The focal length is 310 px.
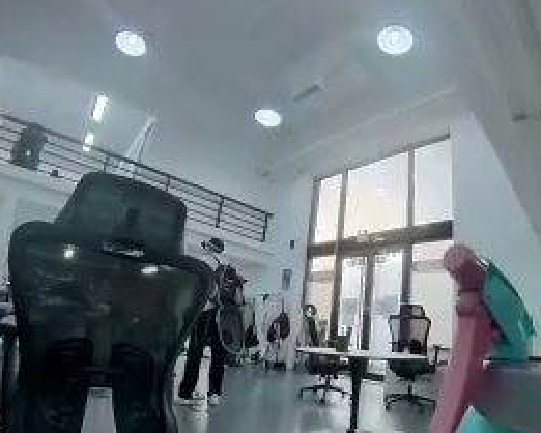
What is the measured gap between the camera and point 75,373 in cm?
72.0

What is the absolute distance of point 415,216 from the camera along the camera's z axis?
15.770 feet

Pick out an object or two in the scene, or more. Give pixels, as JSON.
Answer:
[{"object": "spray bottle", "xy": [490, 347]}]

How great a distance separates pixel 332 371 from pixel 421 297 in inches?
75.51

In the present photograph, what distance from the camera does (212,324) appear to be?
9.295ft

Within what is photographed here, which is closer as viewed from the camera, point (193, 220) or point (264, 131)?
point (193, 220)

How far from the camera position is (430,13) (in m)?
1.31

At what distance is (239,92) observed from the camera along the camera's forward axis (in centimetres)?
622.1

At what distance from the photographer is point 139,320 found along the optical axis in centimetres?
80.1

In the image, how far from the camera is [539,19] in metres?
1.25

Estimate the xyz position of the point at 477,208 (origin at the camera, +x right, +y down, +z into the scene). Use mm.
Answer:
(2841, -208, 3761)

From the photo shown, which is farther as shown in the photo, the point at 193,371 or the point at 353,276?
the point at 353,276

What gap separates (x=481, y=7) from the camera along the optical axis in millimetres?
1346

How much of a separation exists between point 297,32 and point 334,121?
71.87 inches

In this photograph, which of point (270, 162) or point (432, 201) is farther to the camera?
point (270, 162)

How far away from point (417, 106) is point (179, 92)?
4471 mm

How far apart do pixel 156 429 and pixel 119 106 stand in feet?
20.64

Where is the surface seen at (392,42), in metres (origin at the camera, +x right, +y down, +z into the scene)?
(1.543, -2.454, 3.911)
